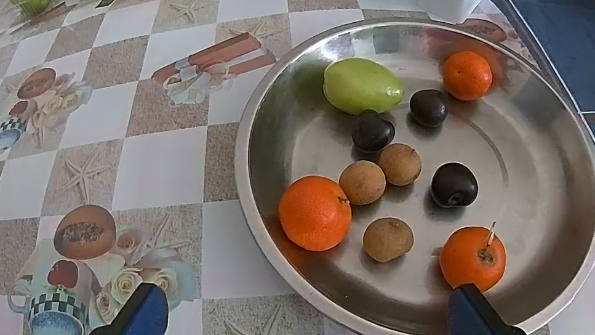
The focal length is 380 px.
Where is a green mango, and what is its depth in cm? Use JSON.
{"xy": [361, 85], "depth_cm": 23.3}
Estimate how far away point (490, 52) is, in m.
0.252
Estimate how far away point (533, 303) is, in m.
0.168
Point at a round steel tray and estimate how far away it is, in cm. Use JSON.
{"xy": [539, 161], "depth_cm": 23.1}
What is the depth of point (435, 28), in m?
0.261
